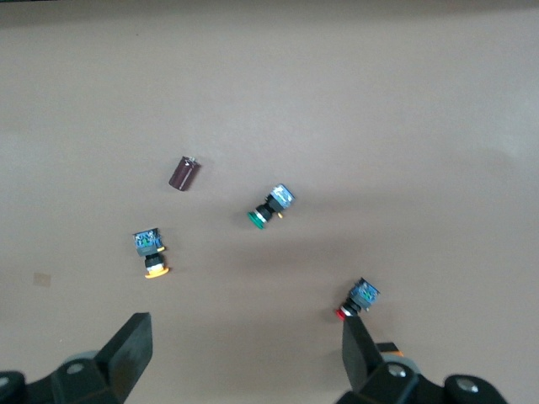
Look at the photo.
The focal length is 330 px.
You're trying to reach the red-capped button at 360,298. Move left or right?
Right.

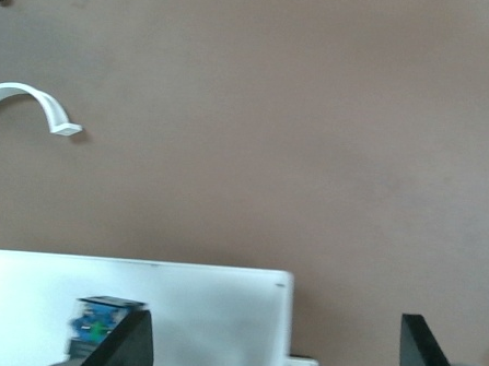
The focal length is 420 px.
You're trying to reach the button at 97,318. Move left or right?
Left.

